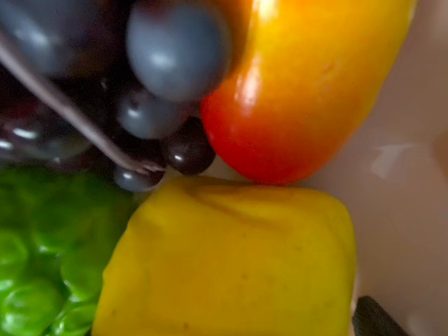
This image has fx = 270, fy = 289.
For the tool tip to get to the lime-green fruit @ (x=9, y=252), move it 6.6 cm left, 3.4 cm up and 0.8 cm back.
